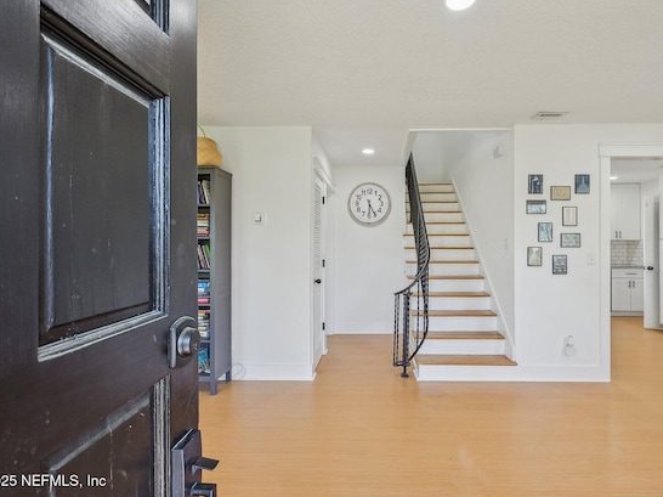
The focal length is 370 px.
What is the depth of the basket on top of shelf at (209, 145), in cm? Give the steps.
Endpoints: (201, 126), (201, 166)
Real size ~ 34.4 cm
Size in the image = 166 - 126 = 40 px
Depth = focal length * real size / size in the image = 370 * 34.4 / 40 = 318.2 cm
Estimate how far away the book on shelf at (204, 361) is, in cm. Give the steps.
Endpoints: (204, 345), (205, 373)
Real size ~ 24.6 cm
Size in the image = sqrt((205 - 204)**2 + (373 - 345)**2) = 28 px
Depth = focal length * real size / size in the image = 370 * 24.6 / 28 = 325.1 cm
